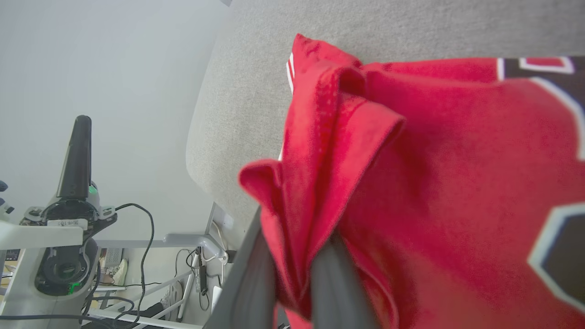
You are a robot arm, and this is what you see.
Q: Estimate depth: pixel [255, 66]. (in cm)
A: Roughly 30.8 cm from the viewpoint.
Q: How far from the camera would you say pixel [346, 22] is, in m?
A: I'd estimate 0.196 m.
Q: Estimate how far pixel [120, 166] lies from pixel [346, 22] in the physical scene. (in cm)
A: Somewhere around 73.0 cm.
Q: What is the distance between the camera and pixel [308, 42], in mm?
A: The depth is 188 mm.
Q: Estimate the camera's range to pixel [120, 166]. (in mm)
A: Roughly 649 mm.
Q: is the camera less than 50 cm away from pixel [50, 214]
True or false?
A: True
